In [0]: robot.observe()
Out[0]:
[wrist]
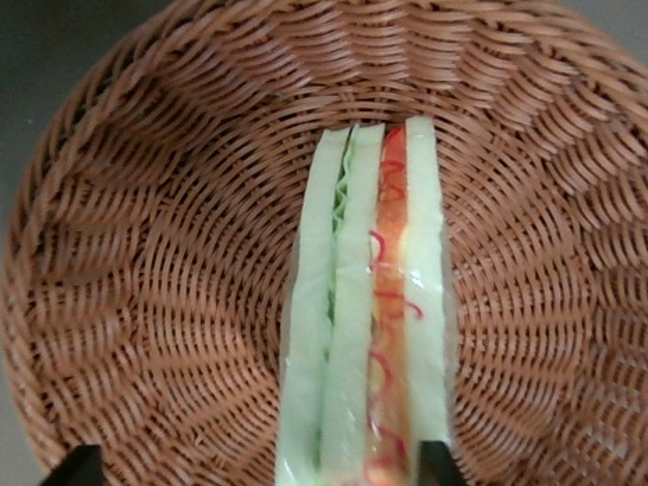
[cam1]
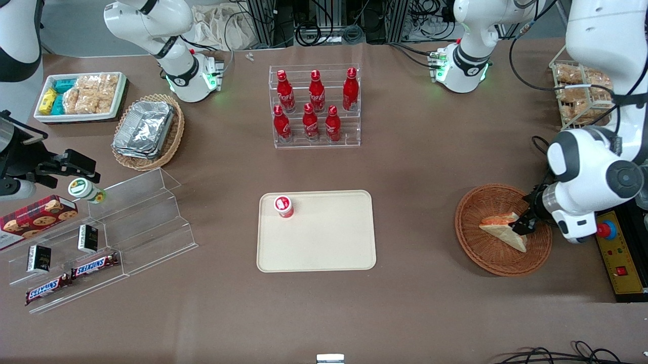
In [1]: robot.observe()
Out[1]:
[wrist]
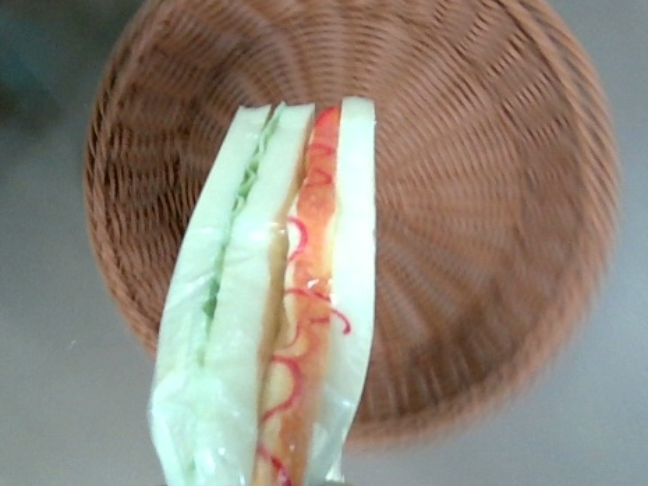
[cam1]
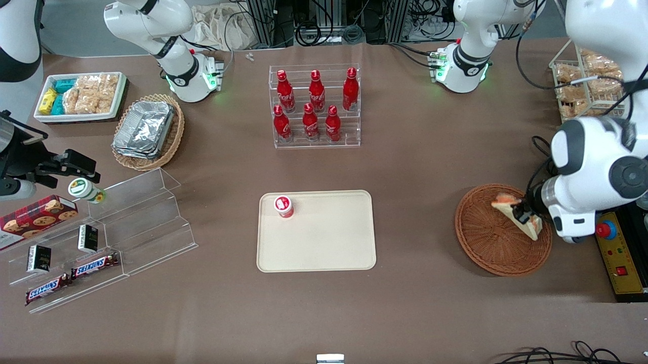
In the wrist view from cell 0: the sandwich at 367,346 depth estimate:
7 in
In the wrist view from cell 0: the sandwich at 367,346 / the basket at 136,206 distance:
5 in
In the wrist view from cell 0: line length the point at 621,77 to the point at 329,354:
6 in
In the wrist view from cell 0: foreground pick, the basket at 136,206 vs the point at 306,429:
the point at 306,429
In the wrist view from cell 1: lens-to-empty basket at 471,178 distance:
13 in
